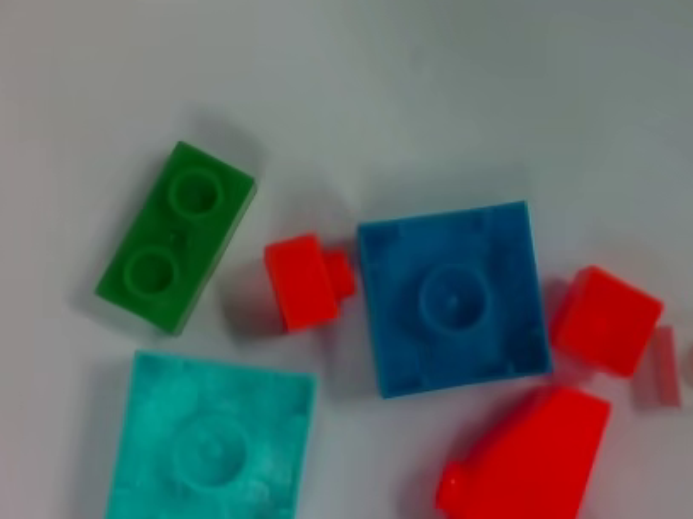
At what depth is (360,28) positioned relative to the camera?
0.20 meters

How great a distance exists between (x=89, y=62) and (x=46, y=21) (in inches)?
0.42

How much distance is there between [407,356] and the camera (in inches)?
7.31

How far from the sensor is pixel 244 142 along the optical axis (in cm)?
19.6

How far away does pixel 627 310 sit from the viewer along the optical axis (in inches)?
7.34

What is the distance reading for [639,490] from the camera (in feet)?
0.64

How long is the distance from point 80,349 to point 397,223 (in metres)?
0.06

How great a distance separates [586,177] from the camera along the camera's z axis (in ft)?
0.66

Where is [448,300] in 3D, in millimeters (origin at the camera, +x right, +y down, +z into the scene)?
(19, 7, 187)

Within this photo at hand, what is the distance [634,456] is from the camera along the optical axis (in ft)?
0.64

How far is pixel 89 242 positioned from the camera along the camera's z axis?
0.630 ft

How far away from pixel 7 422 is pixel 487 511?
0.09m

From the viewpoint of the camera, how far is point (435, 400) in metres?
0.19

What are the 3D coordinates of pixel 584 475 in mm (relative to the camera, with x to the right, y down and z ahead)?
(42, 38, 181)

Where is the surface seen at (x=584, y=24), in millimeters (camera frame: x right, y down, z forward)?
(47, -47, 203)

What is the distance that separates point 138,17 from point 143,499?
0.09 m

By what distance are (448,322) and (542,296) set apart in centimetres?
2.2
